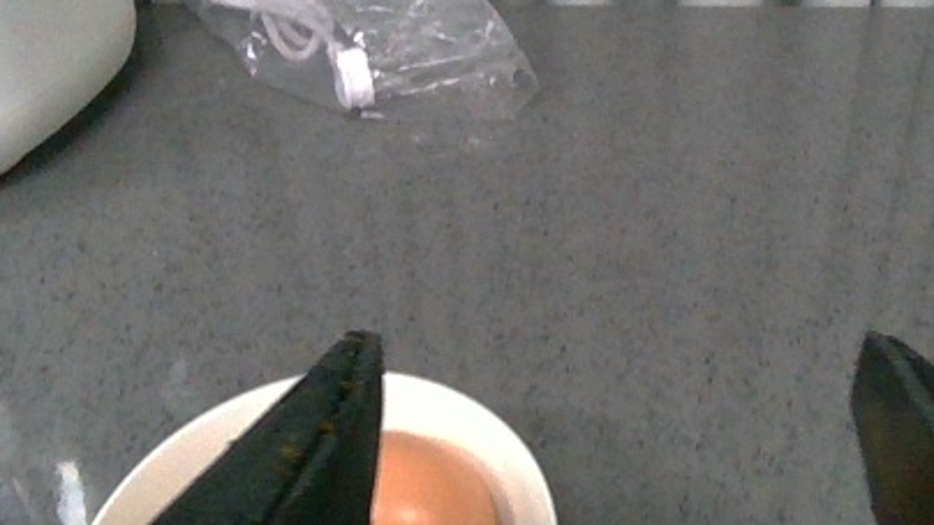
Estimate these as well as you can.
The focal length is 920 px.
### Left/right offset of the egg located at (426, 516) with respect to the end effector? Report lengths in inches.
left: 1.4 inches

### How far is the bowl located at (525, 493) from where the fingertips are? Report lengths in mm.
155 millimetres

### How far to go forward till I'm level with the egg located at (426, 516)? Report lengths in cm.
8.3 centimetres

